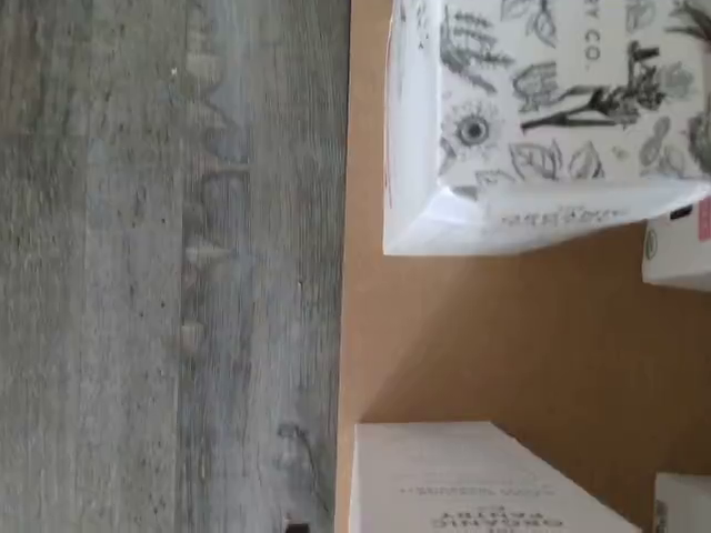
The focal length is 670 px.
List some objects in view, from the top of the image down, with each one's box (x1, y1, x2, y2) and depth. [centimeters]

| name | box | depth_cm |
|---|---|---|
| white printed box | [384, 0, 711, 255] | 14.1 |
| brown cardboard sheet | [337, 0, 711, 533] | 32.1 |
| white printed box | [643, 199, 711, 291] | 28.8 |
| white printed box | [349, 423, 640, 533] | 20.5 |

